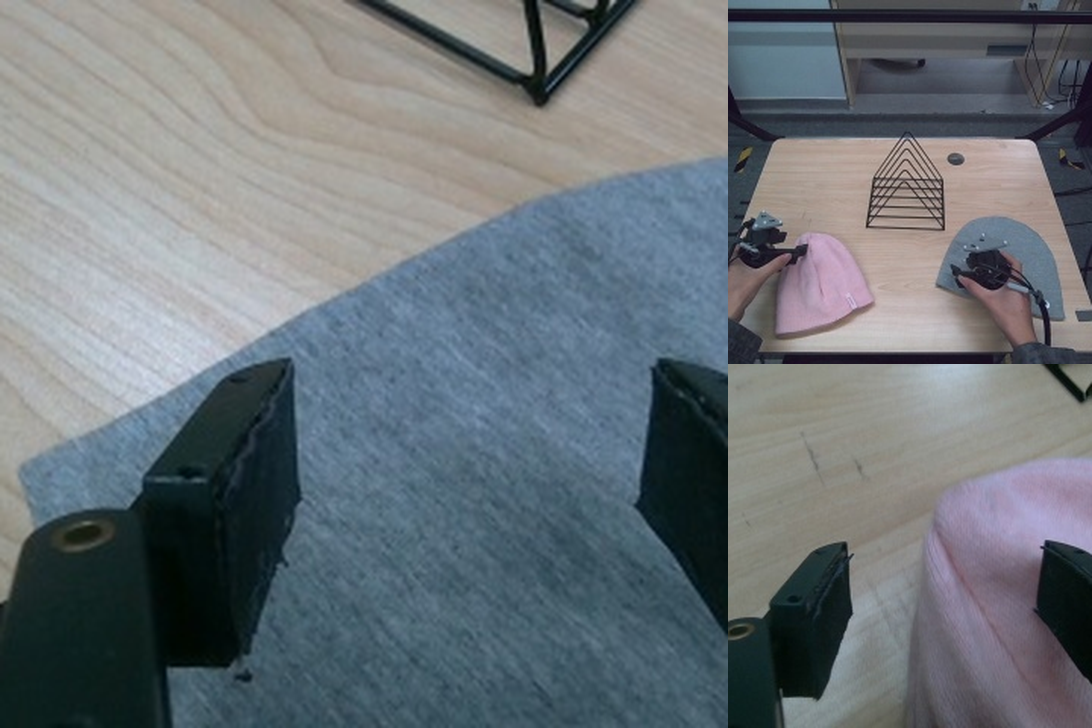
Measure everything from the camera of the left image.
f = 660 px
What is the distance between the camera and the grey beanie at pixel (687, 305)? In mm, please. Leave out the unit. 136
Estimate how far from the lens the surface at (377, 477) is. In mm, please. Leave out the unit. 123
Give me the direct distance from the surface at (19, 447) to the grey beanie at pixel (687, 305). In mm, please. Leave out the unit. 138
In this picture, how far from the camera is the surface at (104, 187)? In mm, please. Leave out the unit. 157
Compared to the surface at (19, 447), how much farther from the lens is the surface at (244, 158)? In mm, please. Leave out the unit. 29
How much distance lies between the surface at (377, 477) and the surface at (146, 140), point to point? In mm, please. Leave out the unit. 101
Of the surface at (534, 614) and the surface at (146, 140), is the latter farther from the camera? Yes
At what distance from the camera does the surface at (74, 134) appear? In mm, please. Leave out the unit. 164
